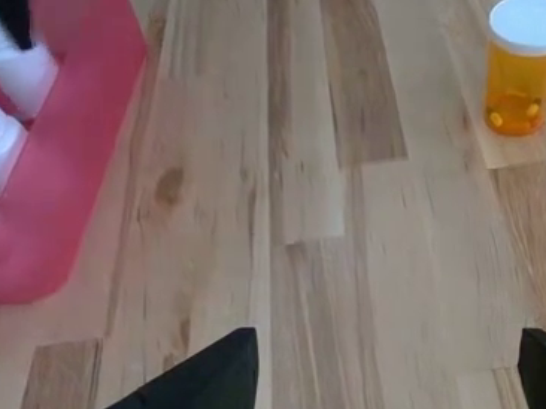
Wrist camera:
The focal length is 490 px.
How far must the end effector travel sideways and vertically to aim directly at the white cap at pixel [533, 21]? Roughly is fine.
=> Right 3 inches, then up 3 inches.
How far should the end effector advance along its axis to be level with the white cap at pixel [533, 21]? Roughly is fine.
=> About 7 inches.
